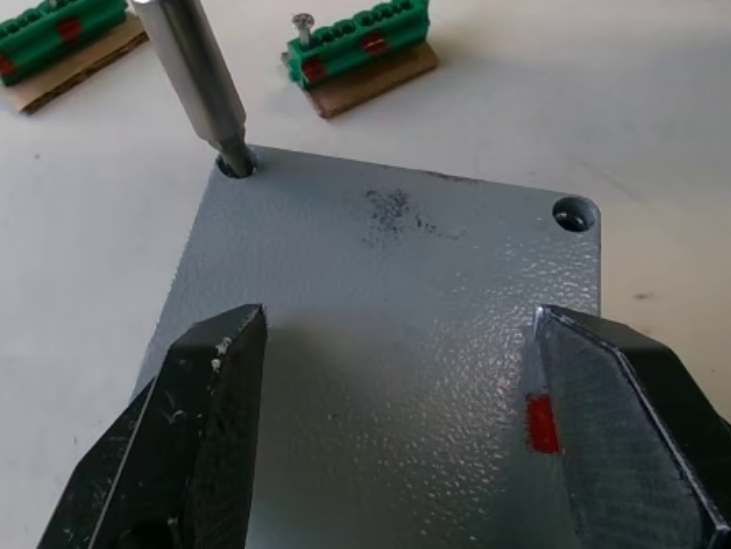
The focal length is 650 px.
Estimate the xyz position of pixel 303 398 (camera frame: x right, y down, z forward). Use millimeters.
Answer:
(-9, 17, 91)

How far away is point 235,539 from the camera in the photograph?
2.96 inches

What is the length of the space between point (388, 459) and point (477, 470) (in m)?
0.012

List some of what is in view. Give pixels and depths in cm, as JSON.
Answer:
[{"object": "lid", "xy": [388, 377], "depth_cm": 9.7}]

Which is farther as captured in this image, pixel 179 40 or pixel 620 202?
pixel 620 202

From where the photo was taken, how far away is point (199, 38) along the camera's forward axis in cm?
8.1

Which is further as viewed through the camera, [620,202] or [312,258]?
[620,202]

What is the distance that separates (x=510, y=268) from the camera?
0.109 meters

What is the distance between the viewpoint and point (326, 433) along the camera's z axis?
0.089m

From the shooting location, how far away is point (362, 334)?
0.340ft

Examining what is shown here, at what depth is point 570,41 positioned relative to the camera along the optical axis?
21.5 centimetres

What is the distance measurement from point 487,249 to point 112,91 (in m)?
0.145

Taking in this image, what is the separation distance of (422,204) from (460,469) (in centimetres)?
4.6

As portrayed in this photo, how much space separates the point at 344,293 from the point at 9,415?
0.097 meters

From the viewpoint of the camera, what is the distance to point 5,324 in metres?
0.160

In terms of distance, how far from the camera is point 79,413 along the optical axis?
0.151 m

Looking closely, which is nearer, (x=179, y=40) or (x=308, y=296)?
(x=179, y=40)

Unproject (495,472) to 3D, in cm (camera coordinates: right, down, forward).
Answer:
(1.8, 2.7, 8.8)
